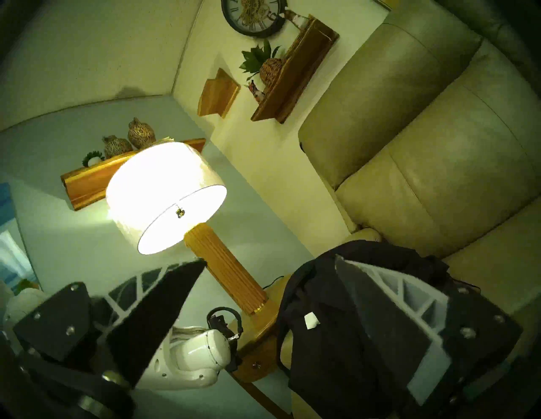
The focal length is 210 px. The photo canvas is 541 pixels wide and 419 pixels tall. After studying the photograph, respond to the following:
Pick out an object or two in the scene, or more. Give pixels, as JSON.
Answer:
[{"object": "jacket", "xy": [337, 336]}]

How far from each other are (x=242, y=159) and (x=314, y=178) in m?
0.653

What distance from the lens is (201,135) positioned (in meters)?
1.797

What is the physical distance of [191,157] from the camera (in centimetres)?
81.9

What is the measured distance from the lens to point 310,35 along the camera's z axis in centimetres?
85.6

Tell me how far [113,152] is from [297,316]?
1.297 m

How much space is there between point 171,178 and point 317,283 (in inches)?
23.79

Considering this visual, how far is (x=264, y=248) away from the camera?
148.6 centimetres

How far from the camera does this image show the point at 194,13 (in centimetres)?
133.3

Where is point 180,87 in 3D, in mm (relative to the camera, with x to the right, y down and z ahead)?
(-804, -1098, 1782)

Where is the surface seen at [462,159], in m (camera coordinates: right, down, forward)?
(0.456, -0.109, 0.406)

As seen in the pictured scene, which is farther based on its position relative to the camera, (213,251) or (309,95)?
(309,95)

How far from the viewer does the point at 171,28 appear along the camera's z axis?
1.330 metres

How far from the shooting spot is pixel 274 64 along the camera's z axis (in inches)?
41.60

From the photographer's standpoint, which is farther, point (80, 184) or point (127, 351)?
point (80, 184)

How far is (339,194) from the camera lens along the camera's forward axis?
2.483ft

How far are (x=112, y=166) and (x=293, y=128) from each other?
108.9cm

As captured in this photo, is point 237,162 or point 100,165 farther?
point 237,162
